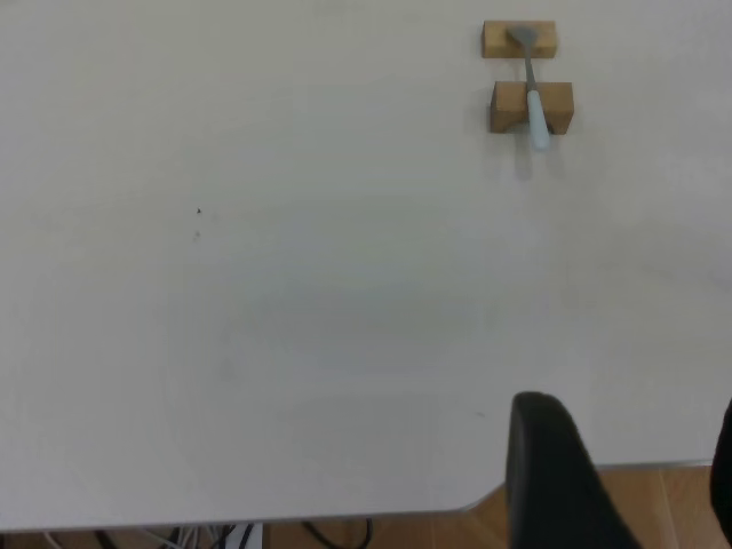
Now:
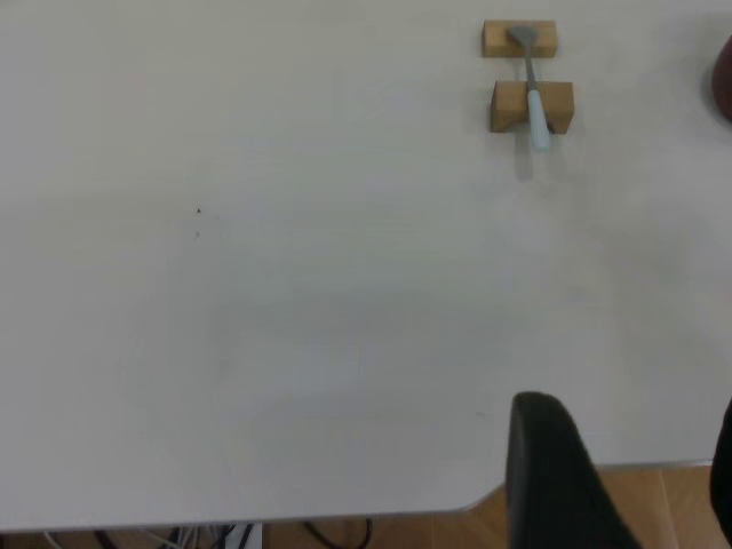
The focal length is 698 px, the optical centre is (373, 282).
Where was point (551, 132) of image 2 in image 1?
[551, 132]
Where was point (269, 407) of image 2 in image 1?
[269, 407]
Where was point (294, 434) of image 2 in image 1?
[294, 434]
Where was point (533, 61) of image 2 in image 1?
[533, 61]
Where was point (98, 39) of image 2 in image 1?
[99, 40]
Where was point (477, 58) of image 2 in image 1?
[476, 59]
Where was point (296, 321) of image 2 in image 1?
[296, 322]
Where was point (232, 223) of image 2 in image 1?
[232, 224]
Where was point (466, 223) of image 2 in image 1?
[465, 224]
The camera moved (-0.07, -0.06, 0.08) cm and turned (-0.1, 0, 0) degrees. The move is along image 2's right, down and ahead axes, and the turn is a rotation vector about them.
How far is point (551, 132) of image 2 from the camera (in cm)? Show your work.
In image 1: (551, 132)
Lens distortion: small
Without the rotation = (551, 132) rotated by (0.1, 0, 0) degrees = (551, 131)
Shift in y = 131 - 132 = -1 px, too small to triangulate
Depth by eye ≈ 58.8 cm
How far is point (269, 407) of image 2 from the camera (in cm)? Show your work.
In image 1: (269, 407)
Lens distortion: small
Without the rotation = (269, 407) rotated by (0.1, 0, 0) degrees = (269, 406)
Shift in y = 406 - 407 = -1 px, too small to triangulate
Depth by eye ≈ 48.7 cm
